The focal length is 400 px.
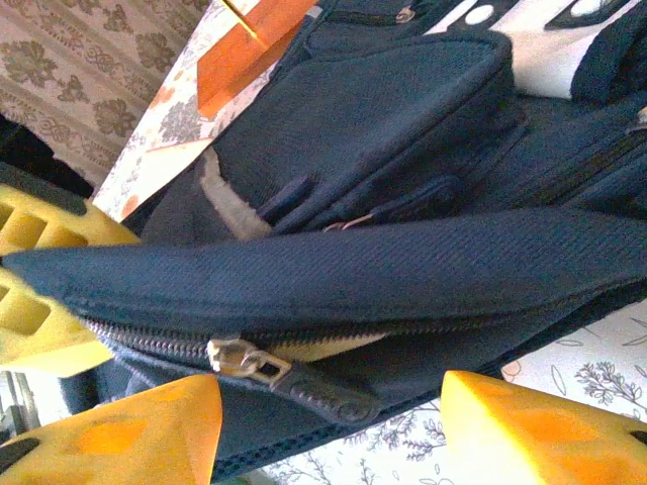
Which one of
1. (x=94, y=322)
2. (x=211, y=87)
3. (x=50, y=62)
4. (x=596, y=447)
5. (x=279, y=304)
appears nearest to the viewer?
(x=596, y=447)

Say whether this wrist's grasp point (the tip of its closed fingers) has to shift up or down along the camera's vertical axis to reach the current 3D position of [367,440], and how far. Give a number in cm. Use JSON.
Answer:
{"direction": "down", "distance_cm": 8.0}

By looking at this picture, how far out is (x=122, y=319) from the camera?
0.102 metres

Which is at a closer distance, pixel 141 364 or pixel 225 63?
pixel 141 364

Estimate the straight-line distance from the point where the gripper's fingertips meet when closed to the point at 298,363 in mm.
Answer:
10

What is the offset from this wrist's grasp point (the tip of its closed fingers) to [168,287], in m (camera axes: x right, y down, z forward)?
(-0.039, -0.025, 0.000)

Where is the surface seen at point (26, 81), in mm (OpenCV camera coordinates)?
(-461, -248, 601)

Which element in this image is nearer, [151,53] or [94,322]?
[94,322]

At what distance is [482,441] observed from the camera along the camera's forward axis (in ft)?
0.234

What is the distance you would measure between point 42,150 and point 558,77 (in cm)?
20.4

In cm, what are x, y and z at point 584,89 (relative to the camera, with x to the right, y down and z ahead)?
(8.9, -5.3, 13.5)

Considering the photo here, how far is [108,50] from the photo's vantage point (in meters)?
0.661

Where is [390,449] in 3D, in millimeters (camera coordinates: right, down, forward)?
(36, 116, 220)

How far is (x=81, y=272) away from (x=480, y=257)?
100 mm

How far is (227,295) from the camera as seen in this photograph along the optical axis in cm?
8.9

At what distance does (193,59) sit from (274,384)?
25.79 inches

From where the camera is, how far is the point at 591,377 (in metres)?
0.180

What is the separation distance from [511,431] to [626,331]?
0.159 meters

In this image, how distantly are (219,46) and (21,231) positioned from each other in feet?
1.625

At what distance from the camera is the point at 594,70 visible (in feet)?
0.416

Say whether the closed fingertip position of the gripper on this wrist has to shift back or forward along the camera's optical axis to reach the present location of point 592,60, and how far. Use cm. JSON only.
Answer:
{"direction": "forward", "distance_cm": 4.0}

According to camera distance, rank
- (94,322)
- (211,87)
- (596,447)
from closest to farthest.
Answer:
(596,447), (94,322), (211,87)

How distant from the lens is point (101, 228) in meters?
0.127

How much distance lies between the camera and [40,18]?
0.592 meters

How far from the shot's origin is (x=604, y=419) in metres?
0.066

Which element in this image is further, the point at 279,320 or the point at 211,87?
the point at 211,87
